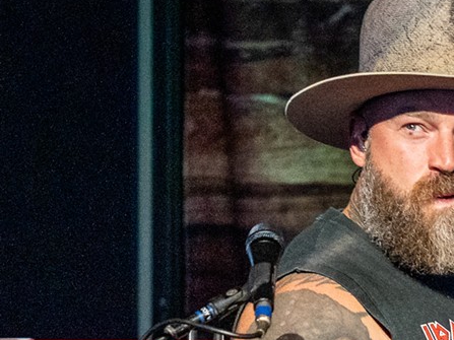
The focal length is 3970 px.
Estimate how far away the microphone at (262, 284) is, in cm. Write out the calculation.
Opposite edges: (263, 224), (263, 331)
Physical size parallel to the image plane ≈ 12.9 cm
Apparent size = 331 − 224 = 107 px
Distance from the camera = focal length × physical size ÷ apparent size = 3970 × 12.9 ÷ 107 = 478.6 cm
